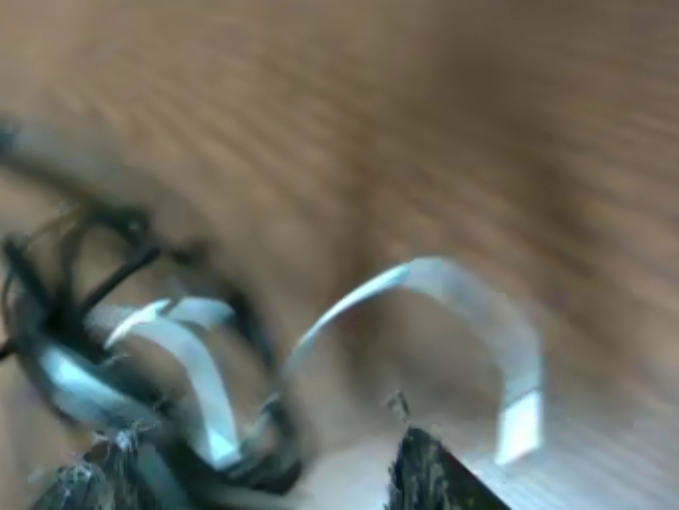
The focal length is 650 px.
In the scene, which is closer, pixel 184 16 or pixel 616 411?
pixel 616 411

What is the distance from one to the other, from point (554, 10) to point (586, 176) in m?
0.07

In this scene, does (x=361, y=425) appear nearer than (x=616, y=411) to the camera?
No

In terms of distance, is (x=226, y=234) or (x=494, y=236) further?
(x=226, y=234)

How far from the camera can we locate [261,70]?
36.5 centimetres

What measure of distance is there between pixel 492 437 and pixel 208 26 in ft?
0.95

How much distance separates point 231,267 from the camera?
1.146 feet

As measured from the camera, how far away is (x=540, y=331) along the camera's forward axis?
10.09 inches

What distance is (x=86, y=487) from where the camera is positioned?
0.08 metres

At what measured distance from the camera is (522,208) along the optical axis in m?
0.27

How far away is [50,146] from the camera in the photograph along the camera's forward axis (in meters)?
0.48

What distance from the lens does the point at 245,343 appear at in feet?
1.09

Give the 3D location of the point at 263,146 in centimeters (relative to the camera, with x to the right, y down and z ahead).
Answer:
(-4.2, -5.9, 35.3)

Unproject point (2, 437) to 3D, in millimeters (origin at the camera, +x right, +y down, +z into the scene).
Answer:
(-248, 135, 445)

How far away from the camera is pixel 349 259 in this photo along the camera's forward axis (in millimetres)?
309

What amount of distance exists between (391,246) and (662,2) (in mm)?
136

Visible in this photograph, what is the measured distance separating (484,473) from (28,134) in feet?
1.43
